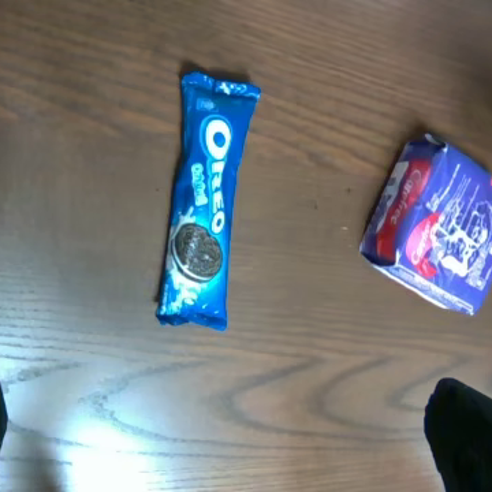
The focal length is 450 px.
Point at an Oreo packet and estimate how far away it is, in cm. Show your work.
Position in the image: (219, 101)
Edge pixels: (195, 321), (222, 81)
Size in the image = √((222 - 195)² + (321 - 81)²) = 242 px
Physical size ≈ 19.2 cm
Distance = focal length · physical size / size in the image = 450 · 19.2 / 242 = 35.7 cm
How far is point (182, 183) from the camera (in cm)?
34.3
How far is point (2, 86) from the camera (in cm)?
31.5
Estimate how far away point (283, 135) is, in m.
0.390
